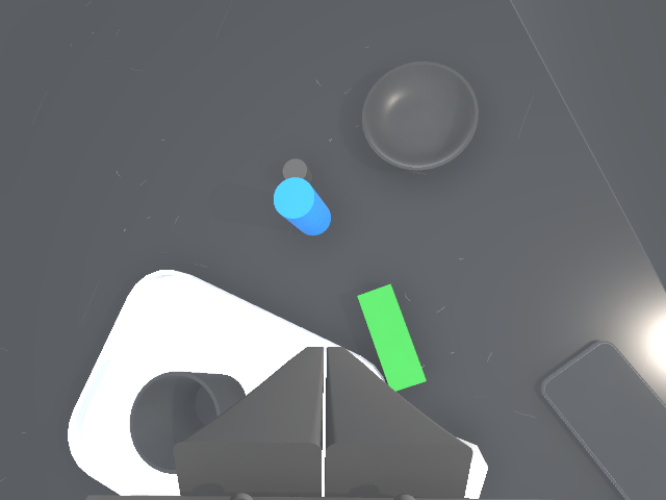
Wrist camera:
The distance from the camera to the cylinder located at x=302, y=206 is three hundred ninety millimetres.
A string stretched from the block located at x=391, y=338 to the bowl located at x=419, y=116 would measure two hundred nineteen millimetres.
The cap located at x=297, y=170 sits four hundred fifty-five millimetres from the camera.
Weighing the bowl located at x=419, y=116 against the phone located at x=613, y=419 for camera distance, the nearer is the phone.
The vector from the cylinder located at x=302, y=206 to the cup located at x=177, y=411 has a length of two hundred twenty-two millimetres.
The surface at x=325, y=16 has a depth from the camera of five hundred two millimetres.
The camera sees the block located at x=391, y=338 at a depth of four hundred nineteen millimetres.
